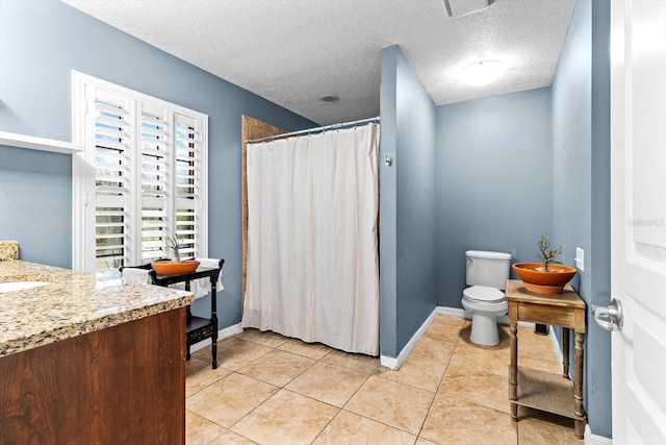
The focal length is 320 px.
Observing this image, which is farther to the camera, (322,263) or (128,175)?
(322,263)

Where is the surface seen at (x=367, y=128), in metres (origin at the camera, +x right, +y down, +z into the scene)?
(0.28, -0.76, 2.58)

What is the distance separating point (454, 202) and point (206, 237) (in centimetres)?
270

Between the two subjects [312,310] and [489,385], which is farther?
[312,310]

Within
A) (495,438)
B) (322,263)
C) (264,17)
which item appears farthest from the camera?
(322,263)

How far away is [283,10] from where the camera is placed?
2033mm

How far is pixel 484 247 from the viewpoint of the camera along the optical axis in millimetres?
3527

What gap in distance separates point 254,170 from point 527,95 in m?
2.91

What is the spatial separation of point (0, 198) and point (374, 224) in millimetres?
2312

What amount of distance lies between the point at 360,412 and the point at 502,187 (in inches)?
107

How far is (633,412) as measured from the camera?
0.71 m

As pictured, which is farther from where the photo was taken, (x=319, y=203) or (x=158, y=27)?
(x=319, y=203)

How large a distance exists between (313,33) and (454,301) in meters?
3.09

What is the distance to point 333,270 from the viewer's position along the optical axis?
9.10ft

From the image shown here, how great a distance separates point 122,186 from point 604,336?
10.1ft

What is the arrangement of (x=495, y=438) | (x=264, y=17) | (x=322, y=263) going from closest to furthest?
(x=495, y=438) < (x=264, y=17) < (x=322, y=263)

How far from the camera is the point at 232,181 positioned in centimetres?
313

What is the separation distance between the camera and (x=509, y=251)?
134 inches

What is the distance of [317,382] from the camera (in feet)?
7.45

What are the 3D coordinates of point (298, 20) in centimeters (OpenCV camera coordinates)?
(-23, -135, 213)

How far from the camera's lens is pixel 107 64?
7.13 feet

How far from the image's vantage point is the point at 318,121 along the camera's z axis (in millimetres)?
4414

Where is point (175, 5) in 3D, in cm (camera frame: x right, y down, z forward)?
(-98, -135, 198)
